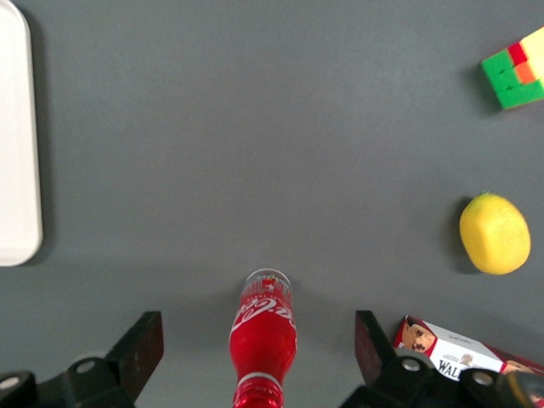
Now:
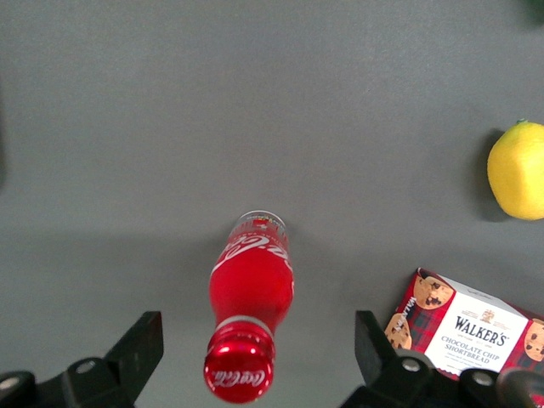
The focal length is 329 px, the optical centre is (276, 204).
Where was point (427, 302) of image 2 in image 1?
[413, 347]
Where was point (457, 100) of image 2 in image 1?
[431, 174]
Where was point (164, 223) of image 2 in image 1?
[185, 281]
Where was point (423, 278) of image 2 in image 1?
[410, 325]
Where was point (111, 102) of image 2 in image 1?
[143, 181]
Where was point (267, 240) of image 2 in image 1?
[274, 302]
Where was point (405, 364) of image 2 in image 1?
on the gripper
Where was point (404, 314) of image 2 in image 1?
hidden
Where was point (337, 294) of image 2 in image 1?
[335, 340]
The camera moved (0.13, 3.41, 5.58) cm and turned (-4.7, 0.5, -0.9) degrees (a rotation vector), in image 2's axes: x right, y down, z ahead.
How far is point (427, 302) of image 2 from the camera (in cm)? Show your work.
Match in image 1: (413, 347)
Lens distortion: small
With the camera's turn undone = (413, 347) rotated by (4.7, -0.5, 0.9) degrees = (403, 318)
Disparity in x = 403 - 427 = -24 px
Pixels from centre = 403 - 276 = 127 px
Depth = (focal length × move right - pixels from centre × move ahead) / disparity = (329 × 0.13 - 127 × 5.58) / (-24) = (42.77 - 708.66) / (-24) = -665.89 / (-24) = 27.7 cm
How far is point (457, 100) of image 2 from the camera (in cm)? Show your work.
Match in image 1: (431, 174)
Lens distortion: small
With the camera's turn undone = (431, 174) rotated by (4.7, -0.5, 0.9) degrees = (430, 149)
Disparity in y = 149 - 100 = 49 px
Pixels from centre = 149 - 204 = -55 px
Depth = (focal length × move down - pixels from centre × move ahead) / disparity = (329 × 3.41 - (-55) × 5.58) / 49 = (1121.89 - (-306.9)) / 49 = 1428.79 / 49 = 29.2 cm
